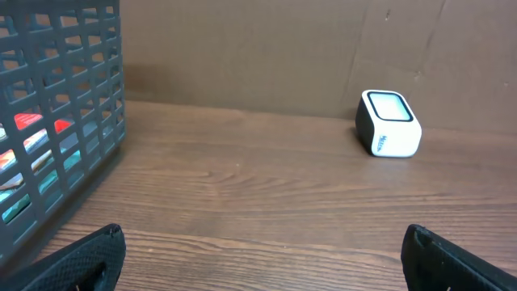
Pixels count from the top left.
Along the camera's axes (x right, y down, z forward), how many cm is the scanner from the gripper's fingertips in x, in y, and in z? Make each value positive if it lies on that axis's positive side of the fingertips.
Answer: (23.1, -7.4, 36.9)
